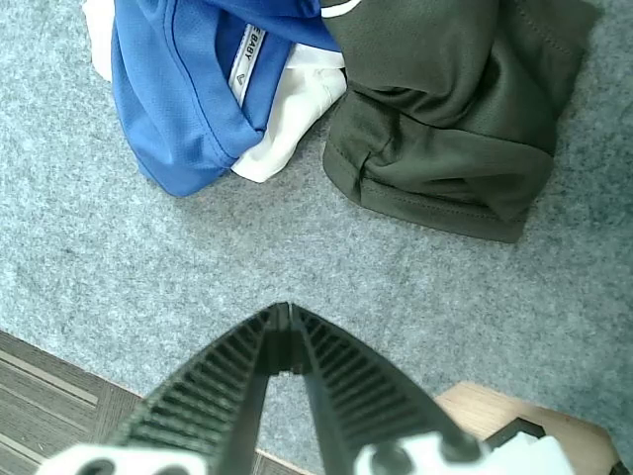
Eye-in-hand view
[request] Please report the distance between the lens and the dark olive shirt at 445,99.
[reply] roughly 208 millimeters
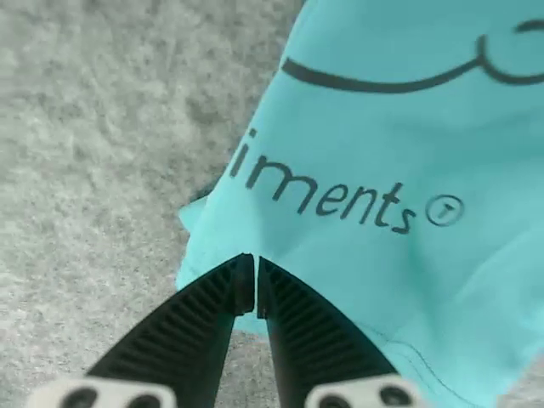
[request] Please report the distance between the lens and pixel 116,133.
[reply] roughly 142 millimeters
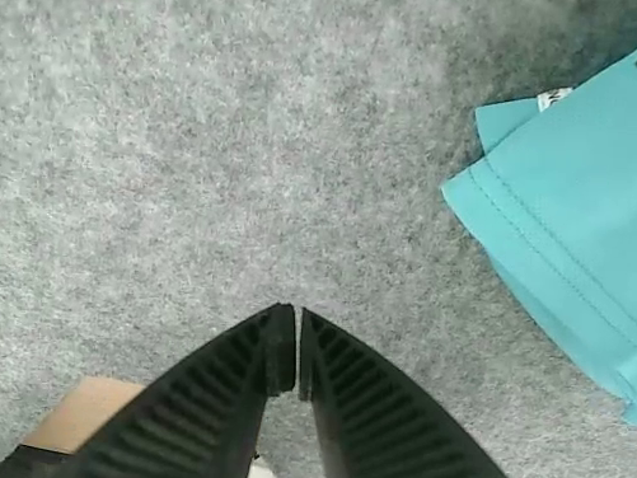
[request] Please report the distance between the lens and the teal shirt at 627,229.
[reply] roughly 174 millimeters
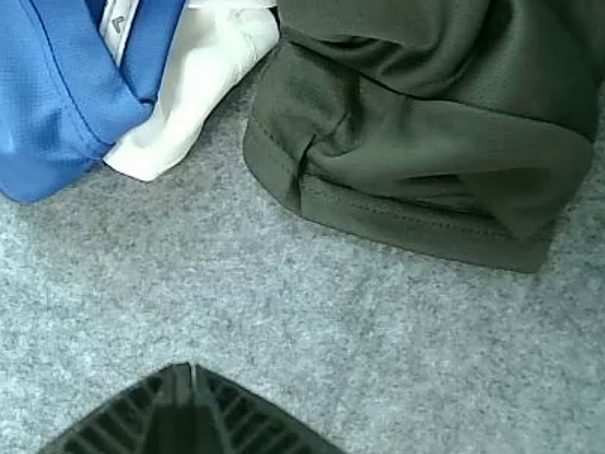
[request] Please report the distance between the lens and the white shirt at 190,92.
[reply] roughly 235 millimeters
